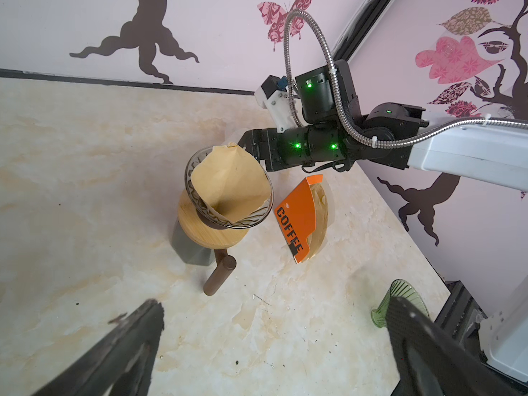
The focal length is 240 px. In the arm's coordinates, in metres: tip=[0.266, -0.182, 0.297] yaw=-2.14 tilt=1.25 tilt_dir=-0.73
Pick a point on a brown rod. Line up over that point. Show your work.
Brown rod: at (225, 260)
Where the gripper would land: (167, 383)
Offset right in the picture ≈ 0.028 m
Offset up in the picture ≈ 0.108 m
Picture right, in the arm's axes = (cos(yaw), sin(yaw)) = (cos(-2.14), sin(-2.14)) = (-0.539, -0.842)
Picture up, in the arm's axes = (-sin(yaw), cos(yaw)) = (0.842, -0.539)
Move = offset right × picture right + offset up × picture up = 0.028 × (-0.539, -0.842) + 0.108 × (0.842, -0.539) = (0.076, -0.082) m
New position = tip + move = (0.266, -0.182) + (0.076, -0.082) = (0.342, -0.264) m
Distance to move = √(0.076² + (-0.082)²) = 0.112 m
Already lined up (within 0.02 m)? 0.112 ≥ 0.02, so no
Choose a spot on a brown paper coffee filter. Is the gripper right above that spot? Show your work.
Brown paper coffee filter: at (316, 239)
Where the gripper would land: (167, 383)
Offset right in the picture ≈ 0.205 m
Offset up in the picture ≈ 0.197 m
Picture right, in the arm's axes = (cos(yaw), sin(yaw)) = (cos(-2.14), sin(-2.14)) = (-0.539, -0.842)
Picture up, in the arm's axes = (-sin(yaw), cos(yaw)) = (0.842, -0.539)
Move = offset right × picture right + offset up × picture up = 0.205 × (-0.539, -0.842) + 0.197 × (0.842, -0.539) = (0.055, -0.279) m
New position = tip + move = (0.266, -0.182) + (0.055, -0.279) = (0.321, -0.461) m
Distance to move = √(0.055² + (-0.279)²) = 0.284 m
Lined up (within 0.02 m)? 0.284 ≥ 0.02, so no
